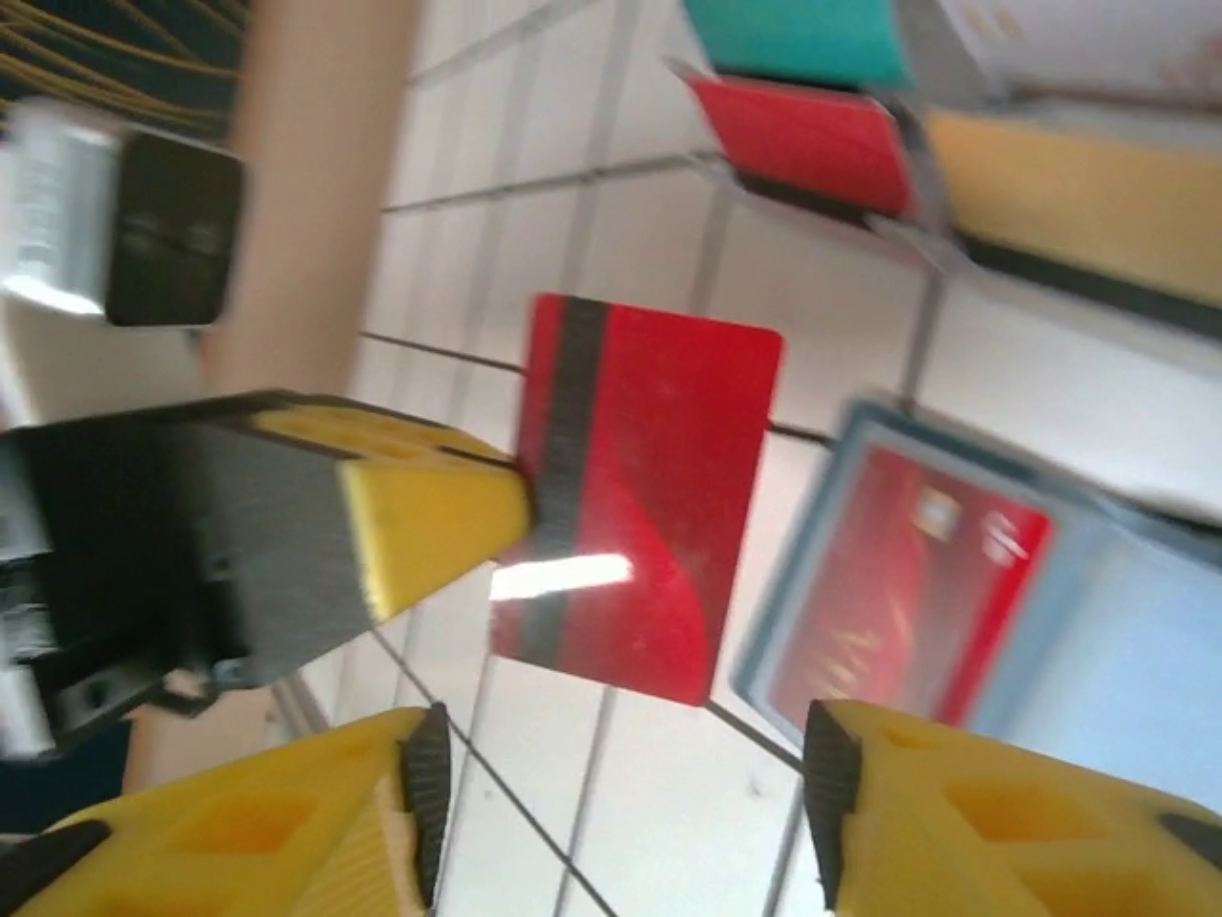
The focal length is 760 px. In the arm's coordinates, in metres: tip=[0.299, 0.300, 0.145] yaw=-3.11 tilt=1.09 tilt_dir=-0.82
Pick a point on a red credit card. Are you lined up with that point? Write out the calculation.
Red credit card: at (930, 558)
Spot straight below the gripper: (1064, 704)
Gap right in the picture ≈ -0.027 m
Gap up in the picture ≈ 0.035 m
Picture right, in the arm's axes = (cos(yaw), sin(yaw)) = (cos(-3.11), sin(-3.11)) = (-1.000, -0.032)
Picture up, in the arm's axes = (-sin(yaw), cos(yaw)) = (0.032, -1.000)
Move = gap right × picture right + gap up × picture up = -0.027 × (-1.000, -0.032) + 0.035 × (0.032, -1.000) = (0.028, -0.034) m
Target = tip + move = (0.299, 0.300) + (0.028, -0.034) = (0.327, 0.266) m
Length of the move = √(0.028² + (-0.034)²) = 0.044 m
Lined up (within 0.02 m)? 0.044 ≥ 0.02, so no
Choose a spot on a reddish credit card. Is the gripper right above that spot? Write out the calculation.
Reddish credit card: at (646, 402)
Spot straight below the gripper: (1064, 704)
Gap right in the picture ≈ -0.035 m
Gap up in the picture ≈ 0.062 m
Picture right, in the arm's axes = (cos(yaw), sin(yaw)) = (cos(-3.11), sin(-3.11)) = (-1.000, -0.032)
Picture up, in the arm's axes = (-sin(yaw), cos(yaw)) = (0.032, -1.000)
Move = gap right × picture right + gap up × picture up = -0.035 × (-1.000, -0.032) + 0.062 × (0.032, -1.000) = (0.037, -0.061) m
Target = tip + move = (0.299, 0.300) + (0.037, -0.061) = (0.336, 0.239) m
Length of the move = √(0.037² + (-0.061)²) = 0.071 m
Lined up (within 0.02 m)? 0.071 ≥ 0.02, so no
